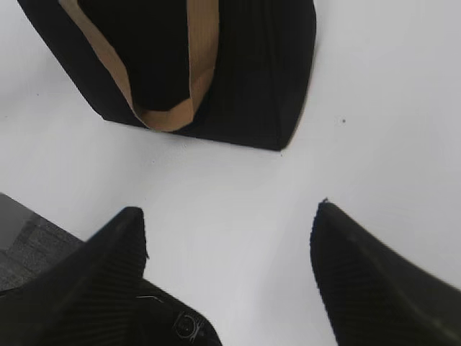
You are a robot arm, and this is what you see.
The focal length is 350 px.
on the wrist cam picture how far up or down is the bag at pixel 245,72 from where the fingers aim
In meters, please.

Go 0.017 meters up.

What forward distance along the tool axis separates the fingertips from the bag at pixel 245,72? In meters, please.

Estimated 0.202 meters.

